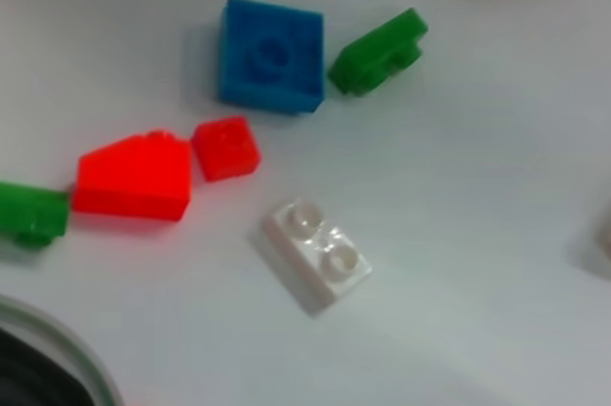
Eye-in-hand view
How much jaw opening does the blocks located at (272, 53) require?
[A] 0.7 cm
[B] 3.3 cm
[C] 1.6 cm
[B]
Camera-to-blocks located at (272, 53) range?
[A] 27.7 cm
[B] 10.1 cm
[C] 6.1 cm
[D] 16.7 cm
[A]
